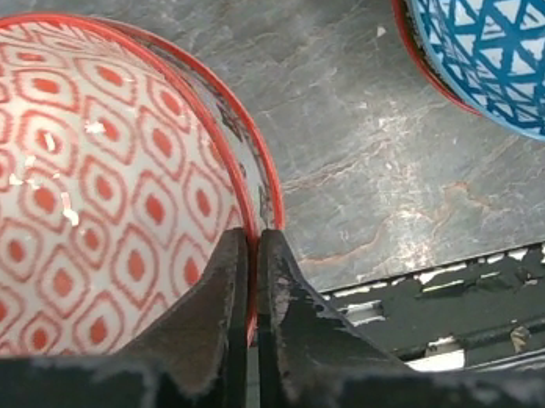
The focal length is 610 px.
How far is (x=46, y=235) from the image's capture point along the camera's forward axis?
0.188 m

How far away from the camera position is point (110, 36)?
14.9 cm

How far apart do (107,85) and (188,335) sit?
108 millimetres

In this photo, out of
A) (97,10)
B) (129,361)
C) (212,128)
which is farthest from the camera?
(97,10)

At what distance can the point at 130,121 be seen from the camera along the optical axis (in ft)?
0.589

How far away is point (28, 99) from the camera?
17.5 cm

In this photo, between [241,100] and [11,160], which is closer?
[11,160]

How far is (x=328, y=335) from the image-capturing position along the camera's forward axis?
87mm

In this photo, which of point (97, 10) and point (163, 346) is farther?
point (97, 10)

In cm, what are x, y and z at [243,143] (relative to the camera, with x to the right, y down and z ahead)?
(-0.7, -1.6, 15.7)

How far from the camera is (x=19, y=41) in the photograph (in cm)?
15.7

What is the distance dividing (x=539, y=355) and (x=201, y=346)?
0.302 metres

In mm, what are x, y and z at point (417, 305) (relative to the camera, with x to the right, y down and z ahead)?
(76, 53, 325)

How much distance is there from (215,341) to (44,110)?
0.392 feet

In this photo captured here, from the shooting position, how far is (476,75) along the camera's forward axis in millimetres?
221

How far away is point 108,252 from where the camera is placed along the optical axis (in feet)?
0.619

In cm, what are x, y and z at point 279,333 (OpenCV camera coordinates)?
(0.1, 1.8, 8.7)

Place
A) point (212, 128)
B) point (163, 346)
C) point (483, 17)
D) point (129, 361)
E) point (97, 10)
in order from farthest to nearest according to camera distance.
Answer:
point (97, 10)
point (483, 17)
point (212, 128)
point (163, 346)
point (129, 361)

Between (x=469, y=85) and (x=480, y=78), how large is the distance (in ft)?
0.051

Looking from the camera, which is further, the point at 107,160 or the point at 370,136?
the point at 370,136

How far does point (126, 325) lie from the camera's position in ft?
0.607

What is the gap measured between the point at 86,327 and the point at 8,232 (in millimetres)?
38

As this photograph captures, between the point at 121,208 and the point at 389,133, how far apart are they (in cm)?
16.0
